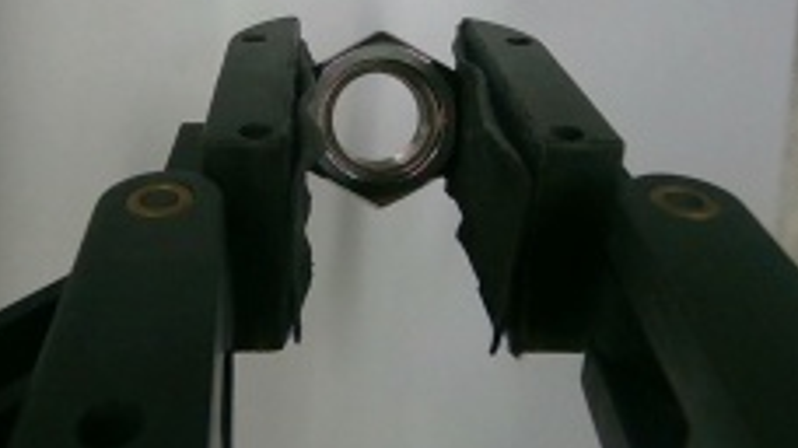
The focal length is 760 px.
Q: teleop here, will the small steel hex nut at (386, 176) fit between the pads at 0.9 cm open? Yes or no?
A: No.
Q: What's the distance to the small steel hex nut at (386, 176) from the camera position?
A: Approximately 10.2 cm.
